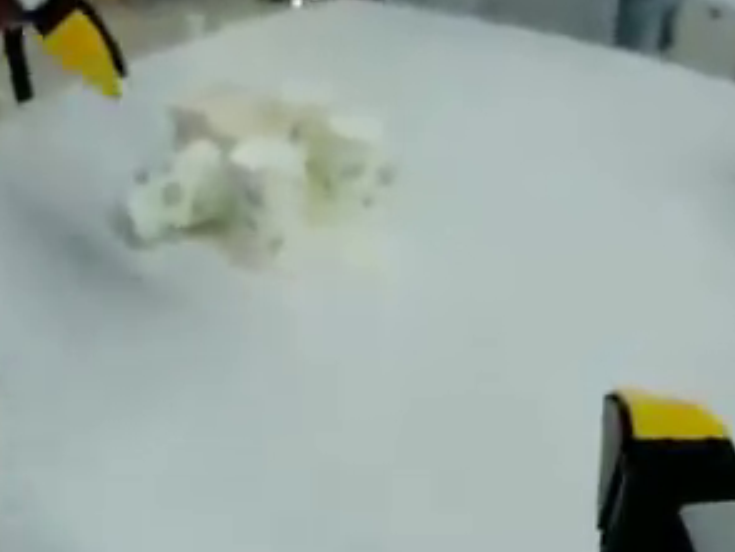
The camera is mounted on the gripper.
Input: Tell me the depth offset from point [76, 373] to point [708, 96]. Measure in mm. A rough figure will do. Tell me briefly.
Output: The difference in camera distance, point [708, 96] minus point [76, 373], is 456 millimetres.
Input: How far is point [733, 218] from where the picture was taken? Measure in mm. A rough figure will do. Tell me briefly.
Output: Point [733, 218] sits 450 millimetres from the camera.
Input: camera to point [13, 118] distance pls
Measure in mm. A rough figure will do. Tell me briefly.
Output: Point [13, 118] is at a depth of 568 millimetres.
